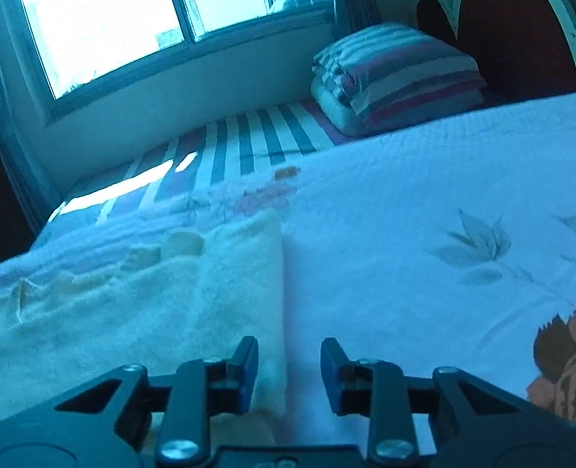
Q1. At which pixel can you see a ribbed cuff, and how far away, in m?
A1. I don't see the ribbed cuff anywhere in the frame.

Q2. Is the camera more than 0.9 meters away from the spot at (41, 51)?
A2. Yes.

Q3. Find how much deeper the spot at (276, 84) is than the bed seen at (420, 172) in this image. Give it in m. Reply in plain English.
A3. Estimated 1.43 meters.

